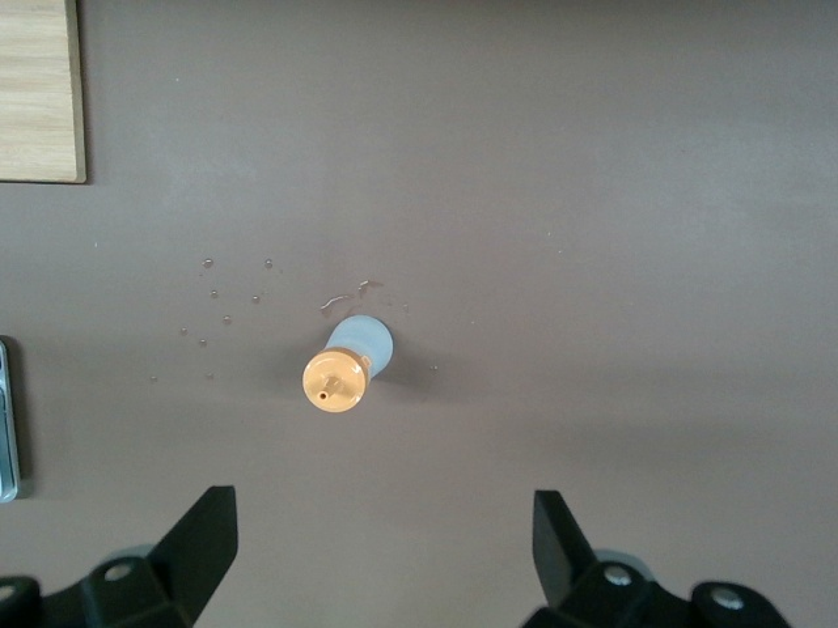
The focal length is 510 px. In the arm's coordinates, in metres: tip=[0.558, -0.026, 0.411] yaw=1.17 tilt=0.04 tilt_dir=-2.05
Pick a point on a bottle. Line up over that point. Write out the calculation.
Bottle: pixel (356, 353)
Spot straight below the gripper: (425, 327)
Offset right in the picture: about -0.055 m
Offset up in the picture: about -0.003 m
Picture right, in the arm's axes = (cos(yaw), sin(yaw)) = (cos(1.17), sin(1.17)) = (0.390, 0.921)
Picture up, in the arm's axes = (-sin(yaw), cos(yaw)) = (-0.921, 0.390)
Move = offset right * picture right + offset up * picture up = -0.055 * (0.390, 0.921) + (-0.003) * (-0.921, 0.390) = (-0.019, -0.052) m
New position = tip + move = (0.558, -0.026) + (-0.019, -0.052) = (0.539, -0.078) m
Distance to move = sqrt((-0.019)^2 + (-0.052)^2) = 0.055 m
Lined up before the move (within 0.02 m)? 0.055 >= 0.02, so no
